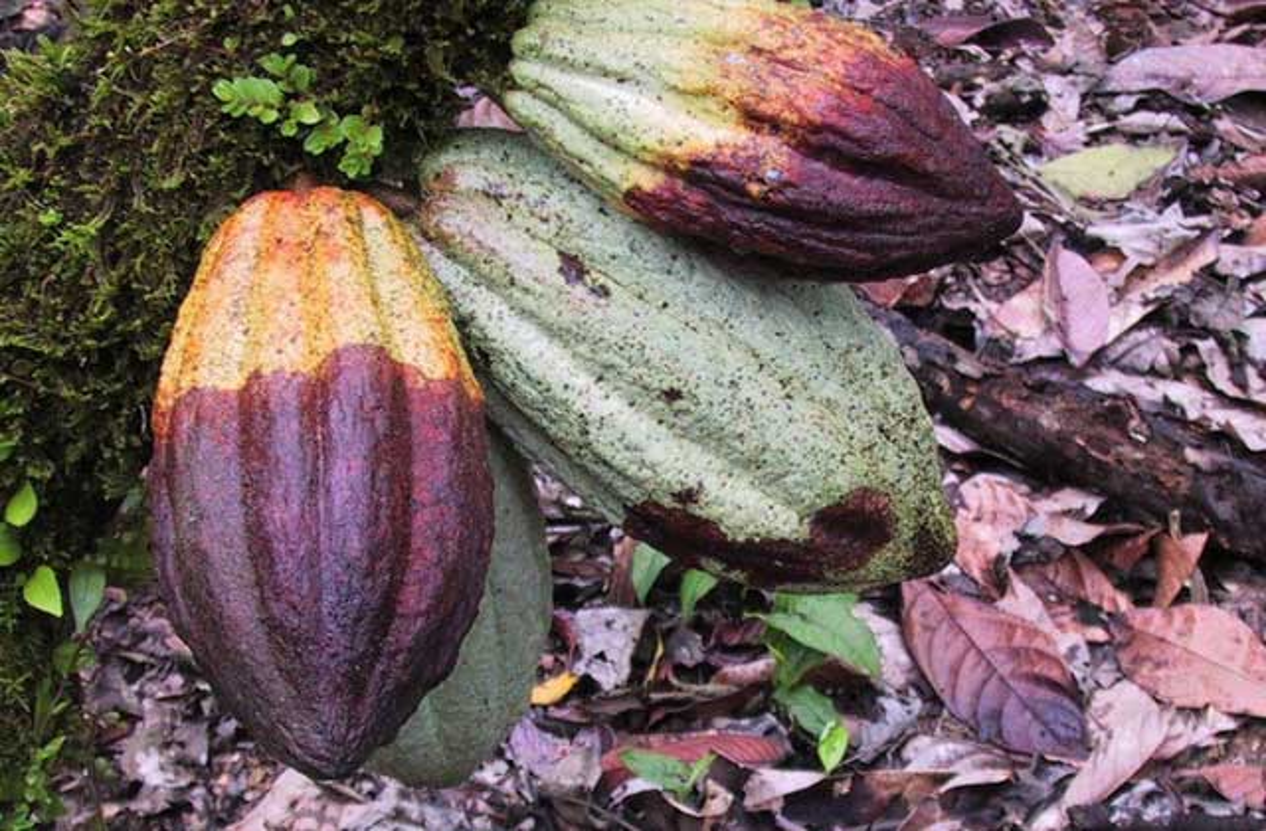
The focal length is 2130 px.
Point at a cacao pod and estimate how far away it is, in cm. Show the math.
Pixel: (319, 477)
Edges: (307, 192), (331, 774)
Size in the image = √((331 - 307)² + (774 - 192)²) = 582 px
Real size ≈ 16.7 cm
Distance = focal length · real size / size in the image = 2130 · 16.7 / 582 = 61.1 cm
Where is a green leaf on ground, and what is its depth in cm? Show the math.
Pixel: (827, 628)
Edges: (774, 600), (879, 655)
Size in the image = √((879 - 774)² + (655 - 600)²) = 119 px
Real size ≈ 5.0 cm
Distance = focal length · real size / size in the image = 2130 · 5.0 / 119 = 89.5 cm
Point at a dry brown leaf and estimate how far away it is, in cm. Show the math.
Pixel: (994, 671)
Edges: (903, 590), (1085, 750)
Size in the image = √((1085 - 903)² + (750 - 590)²) = 242 px
Real size ≈ 10.5 cm
Distance = focal length · real size / size in the image = 2130 · 10.5 / 242 = 92.4 cm
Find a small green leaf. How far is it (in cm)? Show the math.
Pixel: (1106, 171)
Edges: (1045, 179), (1175, 155)
Size in the image = √((1175 - 1045)² + (179 - 155)²) = 132 px
Real size ≈ 7.3 cm
Distance = focal length · real size / size in the image = 2130 · 7.3 / 132 = 117.8 cm
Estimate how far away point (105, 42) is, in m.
0.67
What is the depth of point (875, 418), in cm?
67.9
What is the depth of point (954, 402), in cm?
102.1
